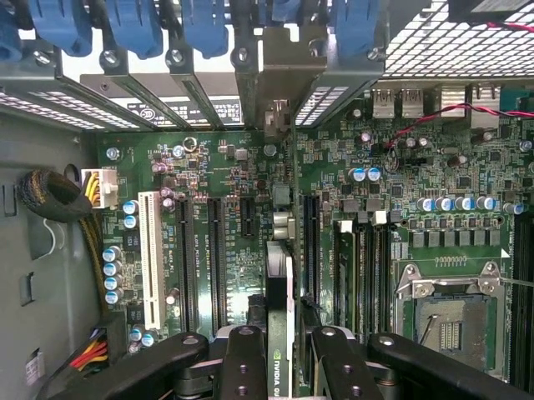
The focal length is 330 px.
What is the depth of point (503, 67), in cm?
16.0
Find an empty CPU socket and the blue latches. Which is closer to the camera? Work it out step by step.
Empty CPU socket: at (450, 321), depth ≈ 22.2 cm
Blue latches: at (204, 25), depth ≈ 8.9 cm
Depths: 8.9 < 22.2
Closer: blue latches
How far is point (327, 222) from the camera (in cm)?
21.6
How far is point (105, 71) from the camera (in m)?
0.10
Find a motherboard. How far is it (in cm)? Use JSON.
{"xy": [225, 159], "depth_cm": 21.2}
